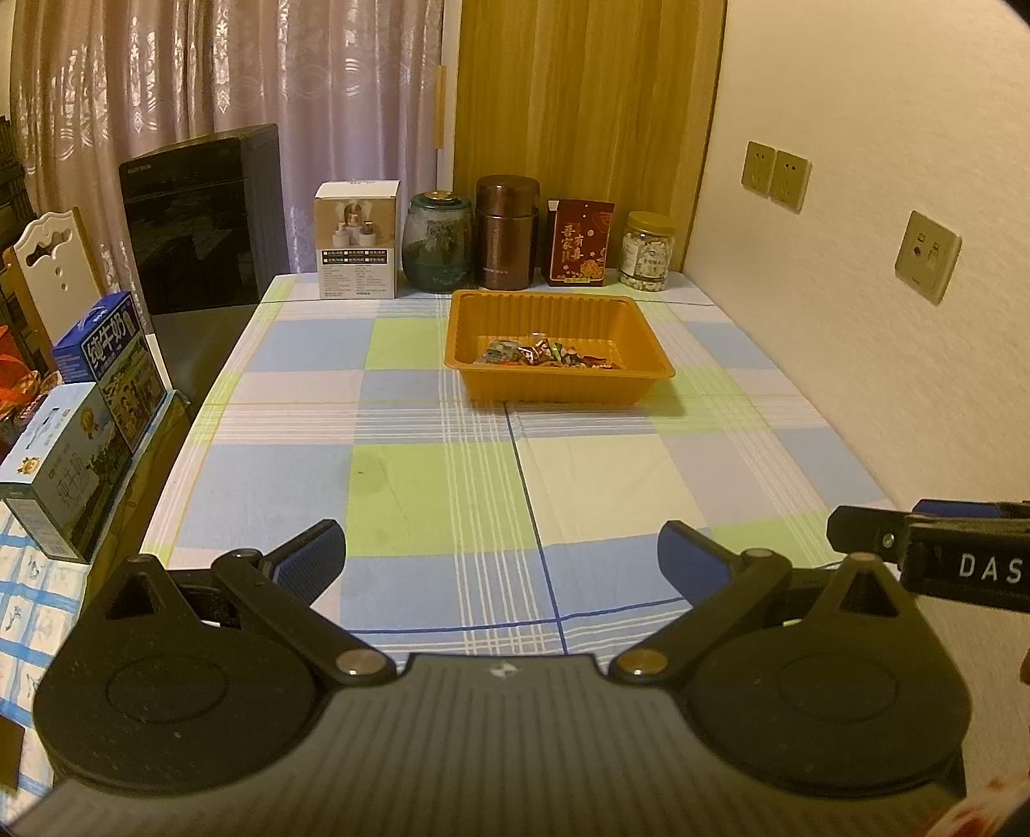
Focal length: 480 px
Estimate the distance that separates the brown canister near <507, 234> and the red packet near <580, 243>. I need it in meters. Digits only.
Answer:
0.135
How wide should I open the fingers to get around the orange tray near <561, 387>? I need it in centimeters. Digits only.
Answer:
27.3
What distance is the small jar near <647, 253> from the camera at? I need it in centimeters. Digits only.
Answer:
84.0
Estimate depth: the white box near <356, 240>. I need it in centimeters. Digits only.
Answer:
71.4
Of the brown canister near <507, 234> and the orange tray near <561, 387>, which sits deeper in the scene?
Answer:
brown canister
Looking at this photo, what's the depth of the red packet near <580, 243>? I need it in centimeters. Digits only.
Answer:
81.8
